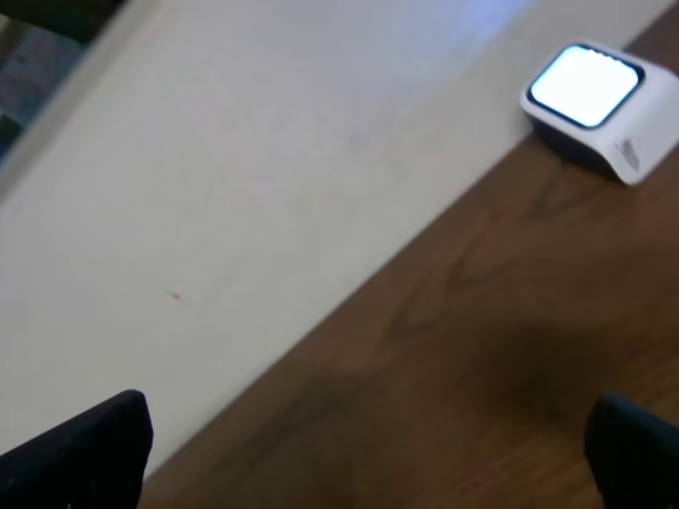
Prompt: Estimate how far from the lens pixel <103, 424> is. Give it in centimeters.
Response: 8.4

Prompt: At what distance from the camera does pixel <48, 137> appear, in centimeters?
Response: 42.8

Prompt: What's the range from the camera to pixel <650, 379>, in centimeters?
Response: 31.4

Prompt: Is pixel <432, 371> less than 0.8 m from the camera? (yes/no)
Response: yes

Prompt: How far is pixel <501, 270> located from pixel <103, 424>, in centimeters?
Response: 42.2

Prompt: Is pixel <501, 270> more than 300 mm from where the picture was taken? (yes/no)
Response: yes

